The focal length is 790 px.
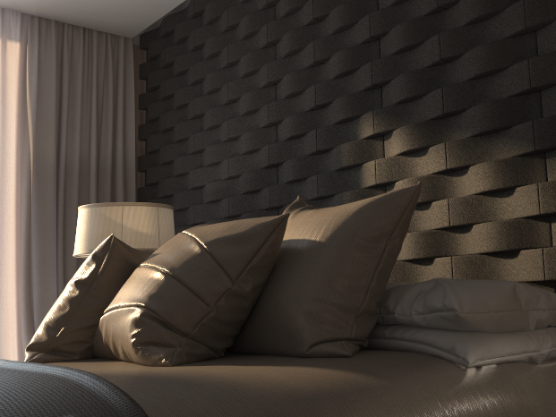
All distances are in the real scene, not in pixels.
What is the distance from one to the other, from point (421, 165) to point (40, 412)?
5.77 ft

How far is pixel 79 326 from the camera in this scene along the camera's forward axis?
2.54 metres

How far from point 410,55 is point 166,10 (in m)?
2.26

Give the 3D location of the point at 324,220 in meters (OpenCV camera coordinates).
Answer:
(0.13, 0.03, 2.27)

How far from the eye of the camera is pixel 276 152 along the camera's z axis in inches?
145

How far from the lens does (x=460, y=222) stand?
103 inches

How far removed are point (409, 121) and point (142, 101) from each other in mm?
2593

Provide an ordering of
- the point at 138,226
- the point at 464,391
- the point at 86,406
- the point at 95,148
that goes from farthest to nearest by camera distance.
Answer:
the point at 95,148 > the point at 138,226 > the point at 464,391 > the point at 86,406

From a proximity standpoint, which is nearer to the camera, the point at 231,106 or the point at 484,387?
the point at 484,387

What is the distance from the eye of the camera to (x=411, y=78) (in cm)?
286

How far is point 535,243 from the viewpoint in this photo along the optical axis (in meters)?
2.38

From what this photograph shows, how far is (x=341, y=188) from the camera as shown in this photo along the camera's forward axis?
3.27m

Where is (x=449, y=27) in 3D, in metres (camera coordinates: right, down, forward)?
(0.61, -0.65, 2.76)

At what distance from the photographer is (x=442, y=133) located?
276 cm

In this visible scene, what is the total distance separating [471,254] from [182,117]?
2471 millimetres

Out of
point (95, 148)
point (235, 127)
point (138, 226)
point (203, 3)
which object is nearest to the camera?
point (138, 226)

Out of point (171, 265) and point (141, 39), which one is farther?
point (141, 39)

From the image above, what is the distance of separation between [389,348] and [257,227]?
1.65ft

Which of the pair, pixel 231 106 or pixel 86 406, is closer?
pixel 86 406

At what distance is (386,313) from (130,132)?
130 inches

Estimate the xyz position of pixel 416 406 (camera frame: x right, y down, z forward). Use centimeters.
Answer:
(30, 43, 173)

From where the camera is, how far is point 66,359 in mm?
2540

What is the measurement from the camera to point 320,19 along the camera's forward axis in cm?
346
